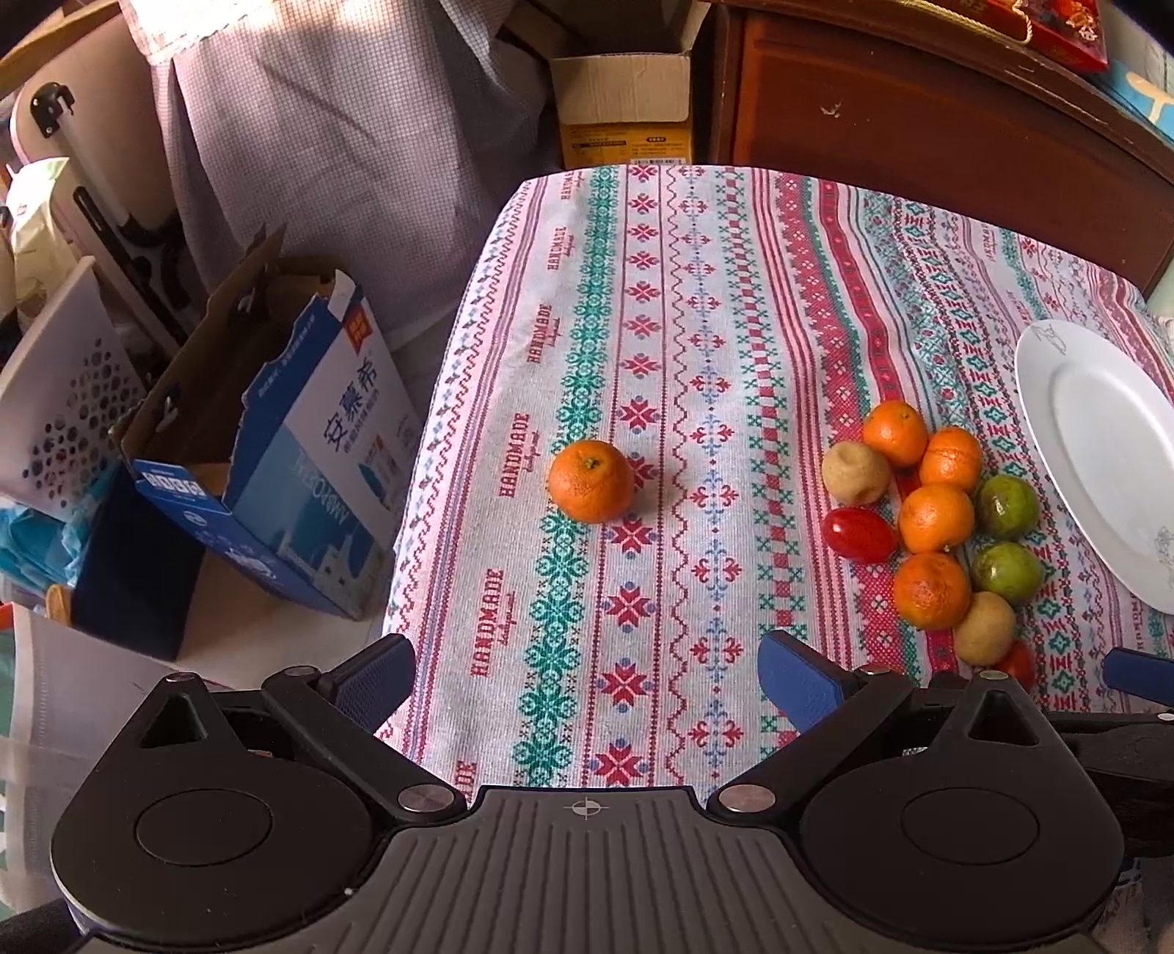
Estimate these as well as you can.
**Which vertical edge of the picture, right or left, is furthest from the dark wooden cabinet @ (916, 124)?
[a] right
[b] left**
[b]

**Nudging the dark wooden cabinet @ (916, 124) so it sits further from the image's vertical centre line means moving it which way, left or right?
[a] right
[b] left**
[a]

